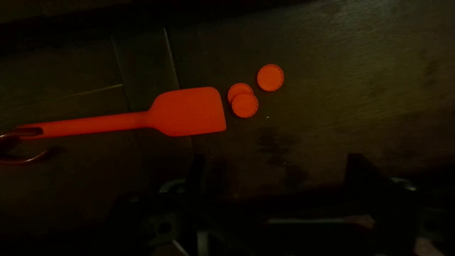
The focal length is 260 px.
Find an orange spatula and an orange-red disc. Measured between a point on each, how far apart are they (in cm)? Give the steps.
Orange spatula: pixel (185, 113), depth: about 31.7 cm
Orange-red disc: pixel (271, 75), depth: about 30.8 cm
Gap in the image plane: about 11.1 cm
Depth gap = 31.7 - 30.8 = 0.9 cm
Straight-line distance = sqrt(gap in the image plane^2 + depth gap^2) = sqrt(11.1^2 + 0.9^2) = 11.1 cm
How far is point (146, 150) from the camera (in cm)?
34.3
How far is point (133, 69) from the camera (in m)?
0.313
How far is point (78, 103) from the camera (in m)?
0.325
